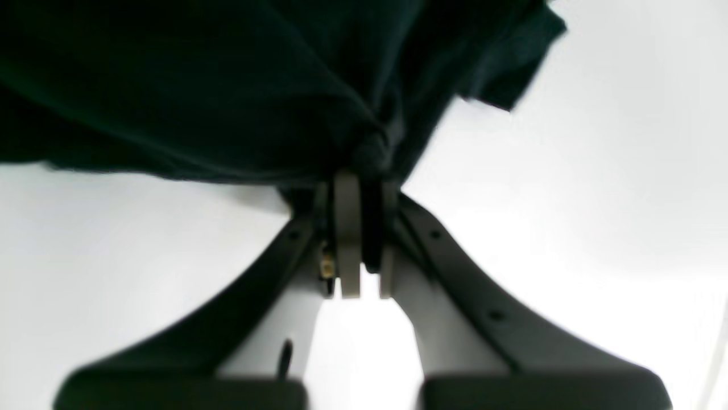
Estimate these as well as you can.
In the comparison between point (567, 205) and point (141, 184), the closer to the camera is point (141, 184).
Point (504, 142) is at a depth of 23 centimeters.
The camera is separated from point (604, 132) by 27 centimeters.
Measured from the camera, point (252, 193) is 18 centimeters away.
